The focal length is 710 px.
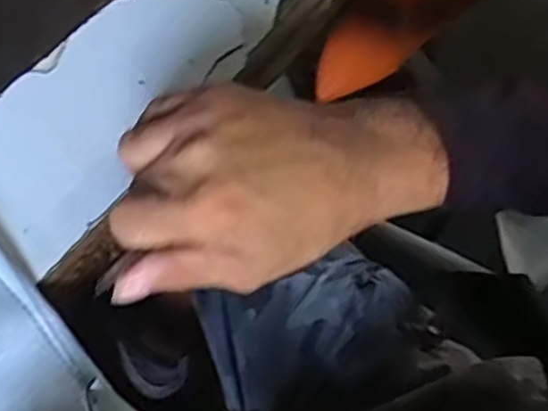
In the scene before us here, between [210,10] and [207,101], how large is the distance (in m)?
0.146

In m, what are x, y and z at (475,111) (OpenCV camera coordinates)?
(0.100, -0.048, 0.366)

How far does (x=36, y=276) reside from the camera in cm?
35.1

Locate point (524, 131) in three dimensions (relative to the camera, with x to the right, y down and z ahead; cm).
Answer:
(12.5, -3.8, 36.9)

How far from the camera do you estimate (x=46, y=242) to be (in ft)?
1.187

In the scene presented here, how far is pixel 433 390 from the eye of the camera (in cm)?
54.4

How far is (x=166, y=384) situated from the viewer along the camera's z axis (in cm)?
96.6

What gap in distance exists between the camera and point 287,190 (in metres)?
0.319

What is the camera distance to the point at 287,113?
33.2 centimetres

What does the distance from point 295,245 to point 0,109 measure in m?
0.191

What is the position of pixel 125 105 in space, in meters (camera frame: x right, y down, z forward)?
(-0.087, -0.058, 0.406)

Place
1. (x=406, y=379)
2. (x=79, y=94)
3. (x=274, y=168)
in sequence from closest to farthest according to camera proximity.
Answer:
1. (x=274, y=168)
2. (x=79, y=94)
3. (x=406, y=379)

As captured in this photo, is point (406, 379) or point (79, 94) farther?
point (406, 379)

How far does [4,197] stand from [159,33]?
140mm

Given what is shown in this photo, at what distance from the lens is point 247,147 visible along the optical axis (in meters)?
0.312

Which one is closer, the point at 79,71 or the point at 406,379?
the point at 79,71

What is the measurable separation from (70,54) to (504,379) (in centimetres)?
39.1

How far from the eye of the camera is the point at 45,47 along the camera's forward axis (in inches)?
16.38

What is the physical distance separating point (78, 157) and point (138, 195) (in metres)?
0.080

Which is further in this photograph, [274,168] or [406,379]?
[406,379]

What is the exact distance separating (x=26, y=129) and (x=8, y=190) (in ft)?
0.126

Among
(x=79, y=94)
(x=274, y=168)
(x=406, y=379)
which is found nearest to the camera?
(x=274, y=168)

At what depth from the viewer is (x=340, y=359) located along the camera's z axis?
22.17 inches
